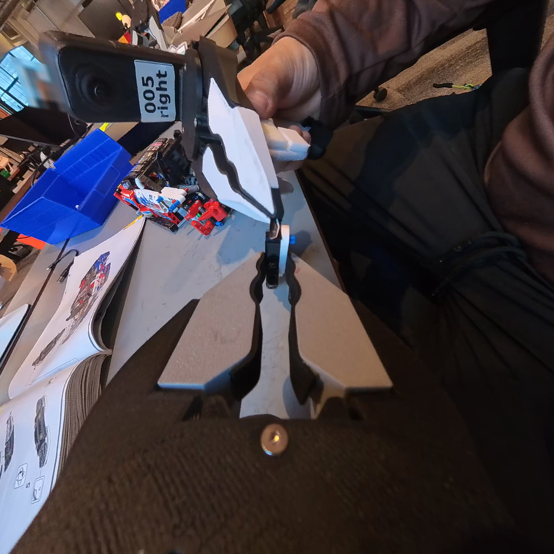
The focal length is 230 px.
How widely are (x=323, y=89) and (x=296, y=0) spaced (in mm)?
3558

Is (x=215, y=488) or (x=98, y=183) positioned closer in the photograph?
(x=215, y=488)

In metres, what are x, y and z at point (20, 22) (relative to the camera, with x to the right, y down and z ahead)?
(-4.979, -4.934, 4.509)

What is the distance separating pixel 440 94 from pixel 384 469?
1626 mm

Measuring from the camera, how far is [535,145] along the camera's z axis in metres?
0.160

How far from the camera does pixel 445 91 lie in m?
1.129

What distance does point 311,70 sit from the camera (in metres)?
0.186

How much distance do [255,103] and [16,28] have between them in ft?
26.923

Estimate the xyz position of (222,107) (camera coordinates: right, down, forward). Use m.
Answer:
(-0.032, -0.099, 0.136)

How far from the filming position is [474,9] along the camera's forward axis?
21.4cm

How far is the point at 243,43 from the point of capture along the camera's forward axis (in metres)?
1.980

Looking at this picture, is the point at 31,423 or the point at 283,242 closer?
the point at 283,242

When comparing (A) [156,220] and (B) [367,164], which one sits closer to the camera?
(B) [367,164]

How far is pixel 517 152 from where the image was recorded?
6.73 inches

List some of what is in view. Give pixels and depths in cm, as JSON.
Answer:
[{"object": "open instruction booklet", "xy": [75, 299], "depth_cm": 38.3}, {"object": "blue bin", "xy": [69, 192], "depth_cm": 67.9}, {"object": "white curved panel", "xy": [284, 248], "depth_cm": 11.8}, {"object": "small black beam assembly", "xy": [271, 263], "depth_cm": 12.6}]

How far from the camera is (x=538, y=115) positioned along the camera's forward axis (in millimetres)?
153

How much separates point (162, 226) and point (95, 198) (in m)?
0.257

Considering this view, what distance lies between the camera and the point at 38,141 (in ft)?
2.448
